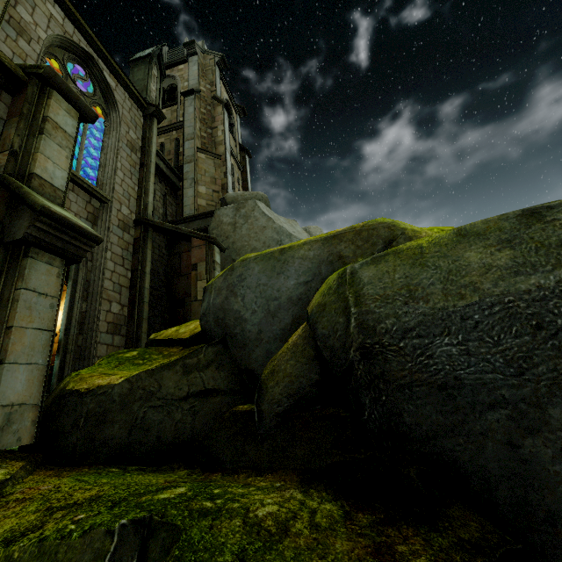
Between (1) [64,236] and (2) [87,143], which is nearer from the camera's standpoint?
(1) [64,236]

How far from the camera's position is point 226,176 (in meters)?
16.4

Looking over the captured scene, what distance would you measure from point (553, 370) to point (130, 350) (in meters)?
6.62

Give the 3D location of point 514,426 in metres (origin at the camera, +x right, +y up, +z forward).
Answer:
(1.48, -0.92, 1.78)

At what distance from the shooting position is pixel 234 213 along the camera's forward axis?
12.7 m

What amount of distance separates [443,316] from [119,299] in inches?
410

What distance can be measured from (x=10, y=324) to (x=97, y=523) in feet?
9.17

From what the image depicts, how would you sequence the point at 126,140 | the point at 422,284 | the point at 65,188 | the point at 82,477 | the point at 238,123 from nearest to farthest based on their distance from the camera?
the point at 422,284 → the point at 82,477 → the point at 65,188 → the point at 126,140 → the point at 238,123

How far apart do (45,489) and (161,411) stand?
135cm

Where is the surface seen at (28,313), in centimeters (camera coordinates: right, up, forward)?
(-310, -39, 345)

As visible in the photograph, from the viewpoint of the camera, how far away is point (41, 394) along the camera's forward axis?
135 inches

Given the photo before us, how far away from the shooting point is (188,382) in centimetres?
398

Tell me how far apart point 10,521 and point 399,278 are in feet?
11.0

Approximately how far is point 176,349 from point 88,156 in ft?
42.6

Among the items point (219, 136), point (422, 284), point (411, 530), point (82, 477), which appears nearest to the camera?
point (411, 530)

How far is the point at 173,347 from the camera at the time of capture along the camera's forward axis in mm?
6160

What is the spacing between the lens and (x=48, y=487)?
100 inches

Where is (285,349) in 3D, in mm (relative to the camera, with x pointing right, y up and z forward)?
(59, -832, 3436)

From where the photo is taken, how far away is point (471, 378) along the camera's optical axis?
6.21 ft

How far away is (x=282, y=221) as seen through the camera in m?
14.3

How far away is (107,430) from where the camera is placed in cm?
352

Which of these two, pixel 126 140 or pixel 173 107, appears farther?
pixel 173 107

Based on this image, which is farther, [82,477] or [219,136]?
[219,136]
